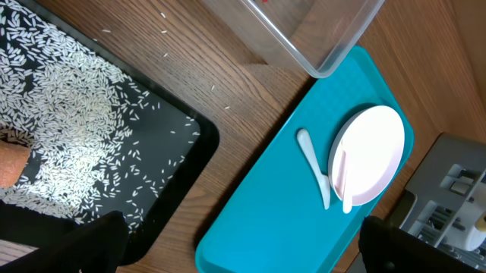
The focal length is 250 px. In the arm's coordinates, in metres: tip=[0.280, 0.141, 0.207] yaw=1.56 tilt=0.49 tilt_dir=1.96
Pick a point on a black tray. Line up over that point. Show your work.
Black tray: pixel (34, 230)
Going straight down, the gripper lands at: (159, 120)
Error right in the picture ~ -0.125 m
Error up in the picture ~ -0.094 m
Picture right, in the arm's axes = (cos(yaw), sin(yaw)) = (cos(1.56), sin(1.56)) = (0.011, 1.000)
Picture up, in the arm's axes = (-sin(yaw), cos(yaw)) = (-1.000, 0.011)
Move = error right * picture right + error up * picture up = -0.125 * (0.011, 1.000) + (-0.094) * (-1.000, 0.011) = (0.093, -0.126) m
Goal = tip + move = (0.280, 0.141) + (0.093, -0.126) = (0.373, 0.015) m
Distance to move = sqrt(0.093**2 + (-0.126)**2) = 0.157 m
Lined up already (within 0.02 m)? 0.157 >= 0.02, so no
